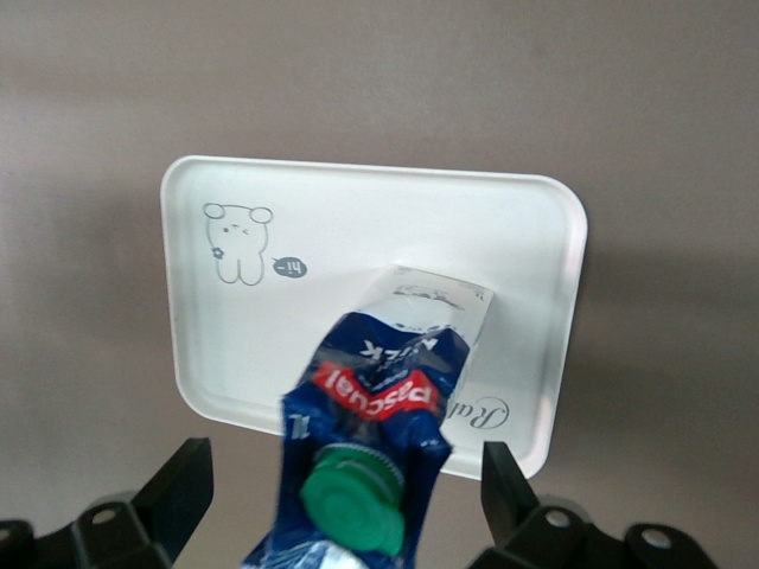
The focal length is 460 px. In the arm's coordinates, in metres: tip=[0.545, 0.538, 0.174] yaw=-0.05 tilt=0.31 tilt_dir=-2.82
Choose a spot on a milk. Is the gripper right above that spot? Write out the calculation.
Milk: pixel (386, 392)
Going straight down, the gripper lands at: (352, 453)
Offset right in the image ≈ 0.011 m
Offset up in the image ≈ 0.023 m
Image right, in the arm's axes = (cos(yaw), sin(yaw)) = (cos(-0.05), sin(-0.05)) = (0.999, -0.050)
Image up, in the arm's axes = (-sin(yaw), cos(yaw)) = (0.050, 0.999)
Move = offset right · image right + offset up · image up = 0.011 · (0.999, -0.050) + 0.023 · (0.050, 0.999) = (0.012, 0.022) m
New position = tip + move = (0.545, 0.538) + (0.012, 0.022) = (0.557, 0.560) m
Distance to move = √(0.012² + 0.022²) = 0.025 m
Lined up (within 0.02 m)? 0.025 ≥ 0.02, so no
